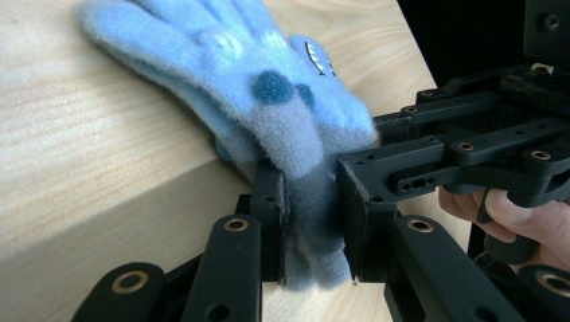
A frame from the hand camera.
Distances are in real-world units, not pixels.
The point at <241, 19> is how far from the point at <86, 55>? 0.05 m
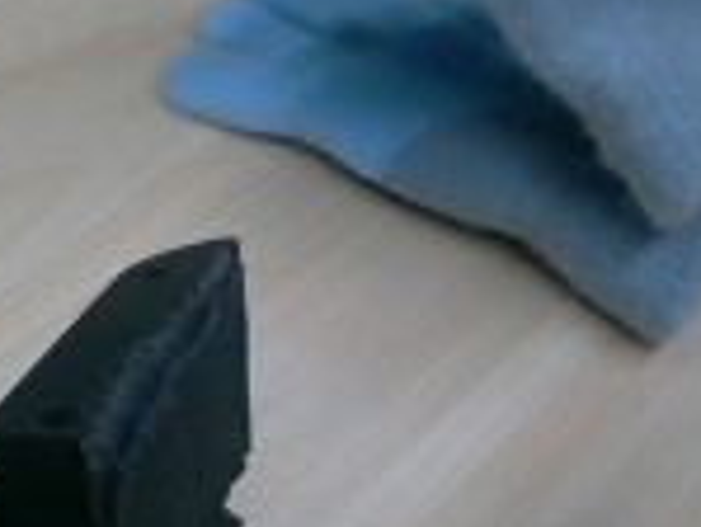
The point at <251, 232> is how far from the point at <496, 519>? 0.07 m
